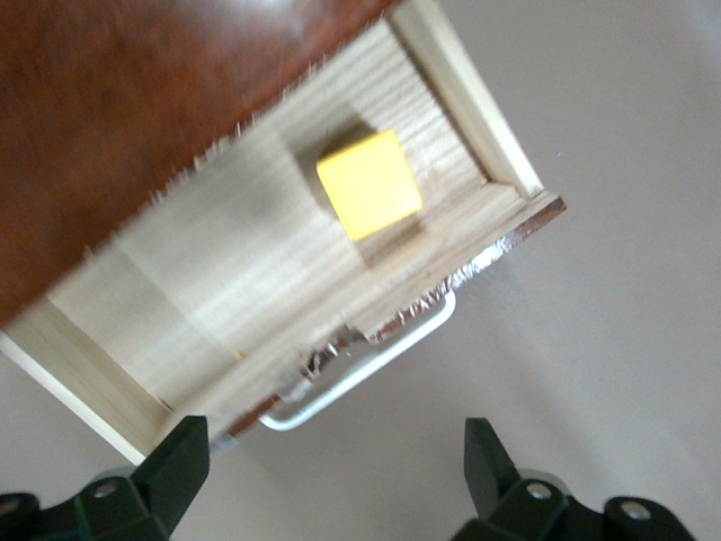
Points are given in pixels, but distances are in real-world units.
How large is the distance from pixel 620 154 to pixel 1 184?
0.490 meters

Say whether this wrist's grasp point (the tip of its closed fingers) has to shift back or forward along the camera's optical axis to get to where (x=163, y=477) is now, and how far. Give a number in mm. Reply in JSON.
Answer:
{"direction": "back", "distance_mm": 48}

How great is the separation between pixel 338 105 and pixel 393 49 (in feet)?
0.166

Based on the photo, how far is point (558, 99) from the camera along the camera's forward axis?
0.416 meters

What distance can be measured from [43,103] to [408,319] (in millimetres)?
213

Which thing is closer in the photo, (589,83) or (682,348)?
(589,83)

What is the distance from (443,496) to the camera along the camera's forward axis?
0.519 m

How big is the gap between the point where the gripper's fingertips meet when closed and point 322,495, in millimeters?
396

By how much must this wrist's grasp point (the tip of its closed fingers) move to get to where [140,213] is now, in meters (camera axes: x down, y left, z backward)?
(-0.092, 0.099, -0.048)

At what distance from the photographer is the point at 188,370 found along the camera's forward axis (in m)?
0.325

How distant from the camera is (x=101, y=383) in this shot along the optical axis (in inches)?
11.53

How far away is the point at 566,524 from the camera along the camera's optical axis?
0.097 metres

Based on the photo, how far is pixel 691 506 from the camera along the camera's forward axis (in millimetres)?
549

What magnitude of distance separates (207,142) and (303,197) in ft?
0.339

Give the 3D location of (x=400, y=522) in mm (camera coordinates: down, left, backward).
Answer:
(298, -44, -524)

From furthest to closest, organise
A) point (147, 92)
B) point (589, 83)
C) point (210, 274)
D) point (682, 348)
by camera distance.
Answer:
point (682, 348), point (589, 83), point (210, 274), point (147, 92)

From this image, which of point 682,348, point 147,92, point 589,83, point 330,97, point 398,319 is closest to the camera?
point 147,92

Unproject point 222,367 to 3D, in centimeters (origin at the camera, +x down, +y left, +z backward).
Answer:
(6.9, 10.6, -32.7)

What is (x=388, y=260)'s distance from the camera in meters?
0.308

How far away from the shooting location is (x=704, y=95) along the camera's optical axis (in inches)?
16.68

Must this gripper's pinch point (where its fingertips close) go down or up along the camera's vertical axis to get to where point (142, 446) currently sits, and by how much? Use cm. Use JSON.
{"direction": "down", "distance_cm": 5.1}

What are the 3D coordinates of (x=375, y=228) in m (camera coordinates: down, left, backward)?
(-0.028, -0.007, -0.261)

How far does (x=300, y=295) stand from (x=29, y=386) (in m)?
0.342

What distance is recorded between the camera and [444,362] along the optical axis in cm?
47.7

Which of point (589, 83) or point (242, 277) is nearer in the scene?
point (242, 277)

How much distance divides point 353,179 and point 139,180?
0.111 metres

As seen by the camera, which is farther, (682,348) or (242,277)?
(682,348)
